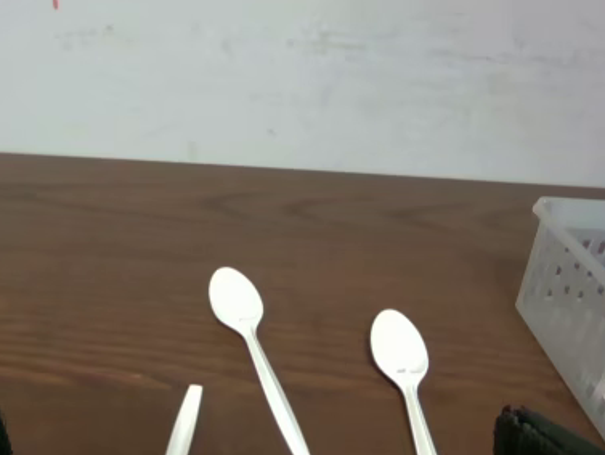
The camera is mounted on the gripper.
If I'm looking through this camera, how far away is pixel (255, 74) in meters? approximately 0.557 m
Identify the one closer to the camera: pixel (576, 307) or pixel (231, 7). pixel (576, 307)
Depth check: is pixel (215, 301) in front of pixel (125, 121) from the camera's point of view? Yes or no? yes
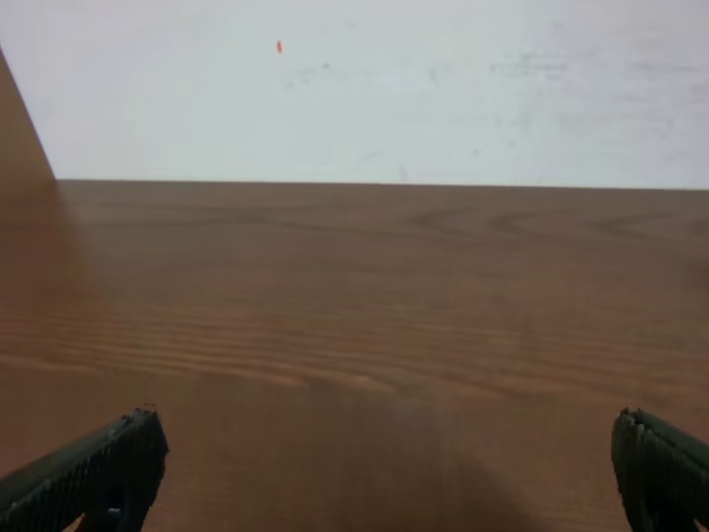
If I'm looking through this camera, how far away is pixel (600, 512) in meters? approximately 0.241 m
Identify the one closer to the camera: pixel (189, 49) or pixel (420, 251). pixel (420, 251)
Depth check: is pixel (491, 473) in front of pixel (139, 231) from the camera's point of view? Yes or no? yes
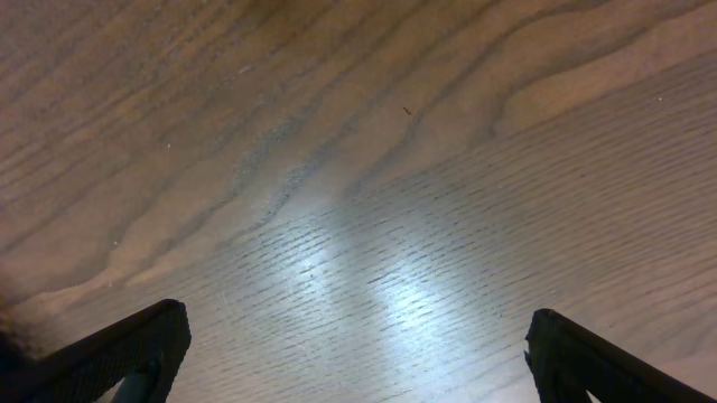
If I'm looking through this camera, how far away is pixel (266, 343) in meters? approximately 0.228 m
Identify the one closer to the camera: pixel (435, 55) or pixel (287, 288). pixel (435, 55)
Depth check: is pixel (141, 54) in front of pixel (111, 297) from the camera's point of view? Yes or no? yes
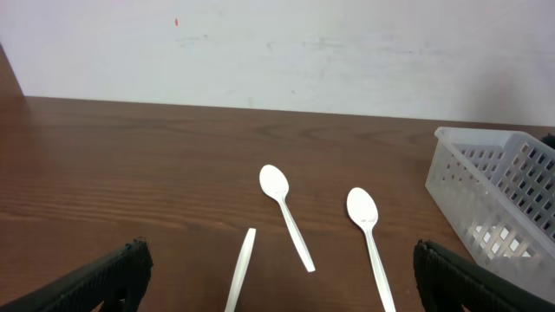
If I'm looking through this camera, how far away is pixel (539, 255) in meters? approximately 0.219 m
Identify the one closer to the camera: pixel (510, 276) or pixel (339, 21). pixel (510, 276)
Depth check: is pixel (379, 193) in front of pixel (404, 101) from the camera's point of view? Yes or no? yes
